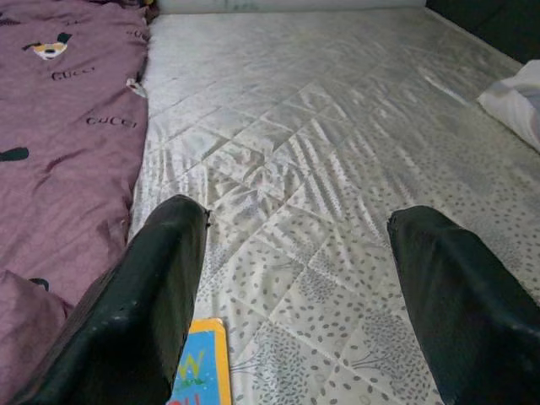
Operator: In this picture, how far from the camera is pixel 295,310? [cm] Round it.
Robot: 46 centimetres, roughly.
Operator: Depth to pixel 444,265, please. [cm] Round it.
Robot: 7 centimetres or so.
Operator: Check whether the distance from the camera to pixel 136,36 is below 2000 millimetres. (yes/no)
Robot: yes
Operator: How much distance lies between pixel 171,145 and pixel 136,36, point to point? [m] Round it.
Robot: They're about 0.51 metres apart.
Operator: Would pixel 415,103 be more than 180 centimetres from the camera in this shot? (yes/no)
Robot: no
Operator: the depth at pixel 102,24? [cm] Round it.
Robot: Maybe 104 centimetres.
